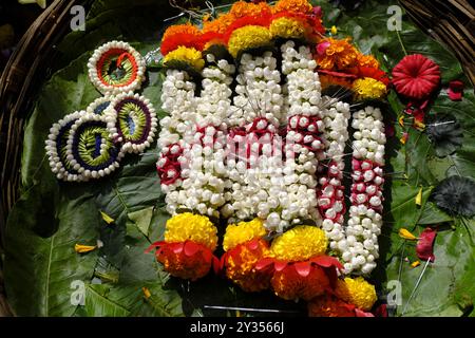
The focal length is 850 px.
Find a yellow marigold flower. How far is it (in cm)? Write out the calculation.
Position in the image: (300, 244)
Endpoints: (270, 250), (325, 238)
Size in pixels = sqrt((325 - 270)**2 + (250 - 238)**2) = 56 px
Physical size ~ 5.0 cm
Depth = focal length * physical size / size in pixels = 850 * 5.0 / 56 = 75.9 cm
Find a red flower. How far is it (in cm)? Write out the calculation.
Position in the image: (185, 259)
Endpoints: (147, 249), (216, 265)
Size in pixels = sqrt((216 - 147)**2 + (265 - 249)**2) = 71 px
Physical size ~ 6.5 cm
Depth = focal length * physical size / size in pixels = 850 * 6.5 / 71 = 77.8 cm
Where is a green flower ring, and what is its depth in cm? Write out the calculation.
Position in the image: (60, 148)
Endpoints: (62, 180), (65, 115)
Size in pixels = sqrt((65 - 62)**2 + (180 - 115)**2) = 65 px
Physical size ~ 6.5 cm
Depth = focal length * physical size / size in pixels = 850 * 6.5 / 65 = 85.0 cm
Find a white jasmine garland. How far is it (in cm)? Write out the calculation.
Position in the image: (365, 193)
Endpoints: (359, 274), (372, 107)
Size in pixels = sqrt((372 - 359)**2 + (274 - 107)**2) = 168 px
Physical size ~ 16.0 cm
Depth = focal length * physical size / size in pixels = 850 * 16.0 / 168 = 81.0 cm
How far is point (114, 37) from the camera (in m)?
0.910
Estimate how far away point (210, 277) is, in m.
0.812
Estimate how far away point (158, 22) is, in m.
0.923
